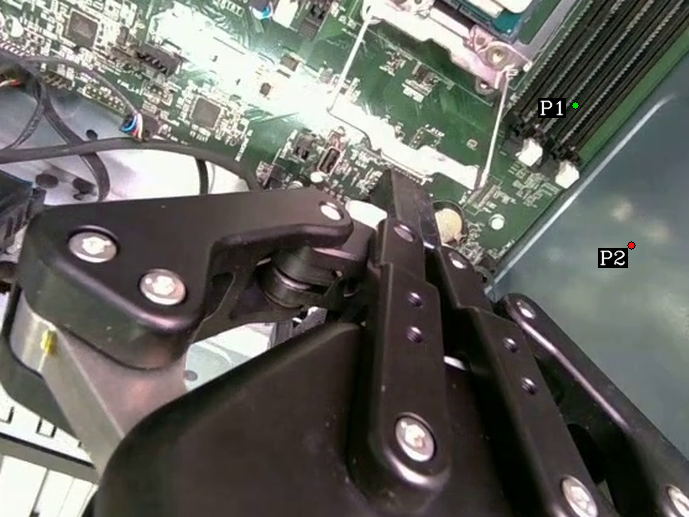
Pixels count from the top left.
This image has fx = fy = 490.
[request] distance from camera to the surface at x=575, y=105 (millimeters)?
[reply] 203 mm, roughly.
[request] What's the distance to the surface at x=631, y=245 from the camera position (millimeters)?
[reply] Depth: 180 mm.
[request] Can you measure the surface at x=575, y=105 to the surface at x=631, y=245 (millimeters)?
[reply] My estimate is 65 mm.
